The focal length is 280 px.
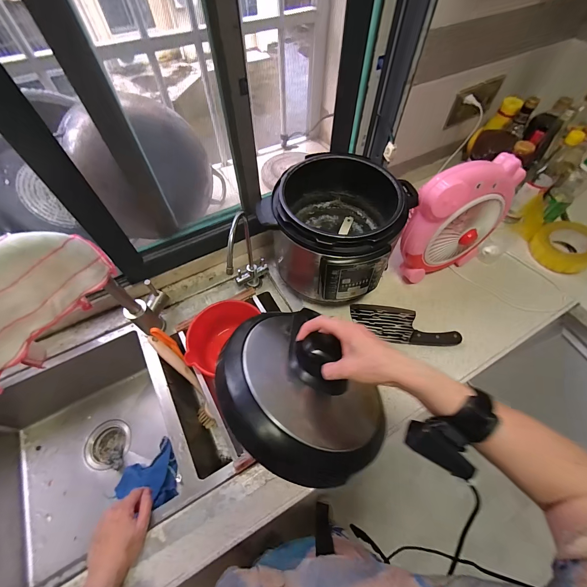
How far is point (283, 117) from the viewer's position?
37.17 inches

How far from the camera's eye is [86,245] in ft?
1.38

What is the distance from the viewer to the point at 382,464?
1.20 metres

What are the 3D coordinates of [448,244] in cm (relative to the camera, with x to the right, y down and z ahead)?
(34.9, -11.1, 63.8)

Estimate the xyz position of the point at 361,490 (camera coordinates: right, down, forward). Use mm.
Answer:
(285, 829, 1186)

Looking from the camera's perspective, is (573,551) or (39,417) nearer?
(573,551)

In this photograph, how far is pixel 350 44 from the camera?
51.4 centimetres

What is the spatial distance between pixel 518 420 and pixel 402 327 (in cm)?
38.9

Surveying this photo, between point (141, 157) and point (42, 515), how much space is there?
0.80m

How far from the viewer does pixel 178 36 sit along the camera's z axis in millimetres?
676

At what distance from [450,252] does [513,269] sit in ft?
0.75

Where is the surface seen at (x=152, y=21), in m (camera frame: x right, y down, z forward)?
(-0.313, -0.604, 0.627)

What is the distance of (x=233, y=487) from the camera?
502mm

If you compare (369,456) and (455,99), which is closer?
(369,456)

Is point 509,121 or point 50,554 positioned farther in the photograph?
point 509,121

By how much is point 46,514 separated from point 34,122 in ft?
2.58

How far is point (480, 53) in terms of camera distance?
0.69m

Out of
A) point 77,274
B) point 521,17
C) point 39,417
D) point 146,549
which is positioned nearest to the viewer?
point 77,274

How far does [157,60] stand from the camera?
26.67 inches

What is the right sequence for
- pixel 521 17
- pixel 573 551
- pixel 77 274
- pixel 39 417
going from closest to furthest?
pixel 573 551
pixel 77 274
pixel 521 17
pixel 39 417

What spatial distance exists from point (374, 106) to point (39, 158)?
0.70 metres

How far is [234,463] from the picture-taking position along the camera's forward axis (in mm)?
521

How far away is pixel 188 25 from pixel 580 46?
3.471 feet
